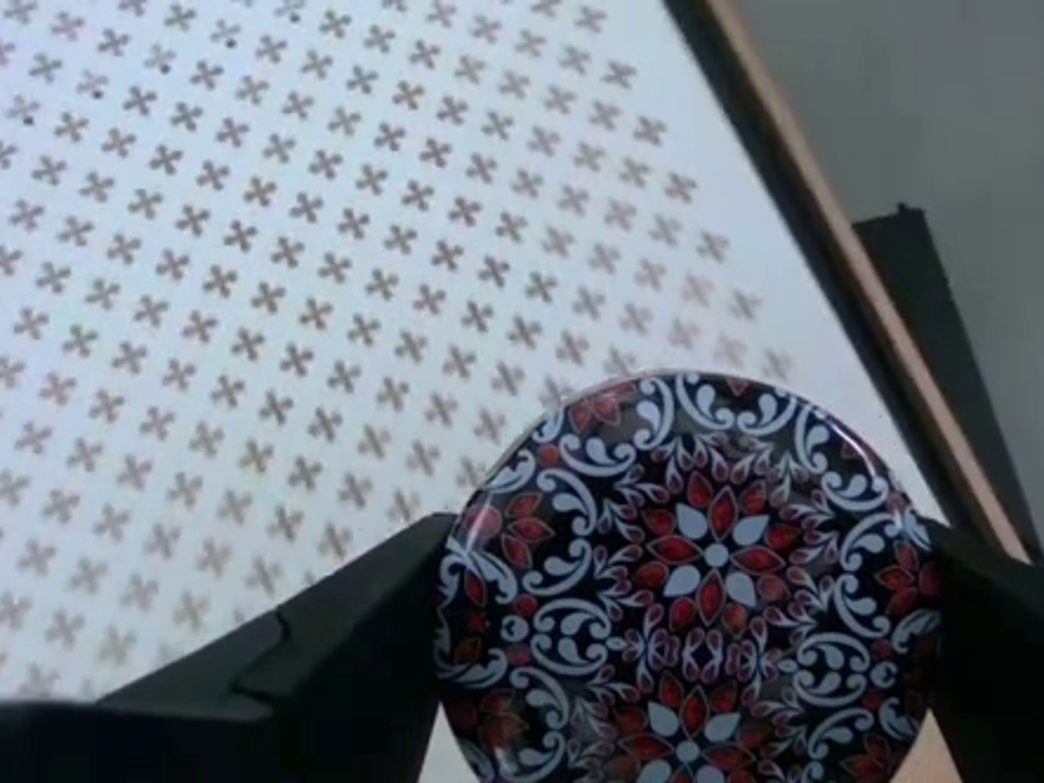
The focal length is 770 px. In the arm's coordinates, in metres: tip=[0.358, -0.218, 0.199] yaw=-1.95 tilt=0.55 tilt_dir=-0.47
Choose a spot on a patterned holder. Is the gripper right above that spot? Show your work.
Patterned holder: at (689, 600)
Spot straight below the gripper: (689, 553)
Offset right in the image ≈ -0.003 m
Offset up in the image ≈ -0.006 m
Image right, in the arm's axes = (cos(yaw), sin(yaw)) = (cos(-1.95), sin(-1.95)) = (-0.370, -0.929)
Image up, in the arm's axes = (-sin(yaw), cos(yaw)) = (0.929, -0.370)
Move = offset right × image right + offset up × image up = -0.003 × (-0.370, -0.929) + (-0.006) × (0.929, -0.370) = (-0.004, 0.005) m
Goal = tip + move = (0.358, -0.218) + (-0.004, 0.005) = (0.354, -0.213) m
Length of the move = √((-0.004)² + 0.005²) = 0.006 m
Lined up (within 0.02 m)? 0.006 < 0.02, so yes
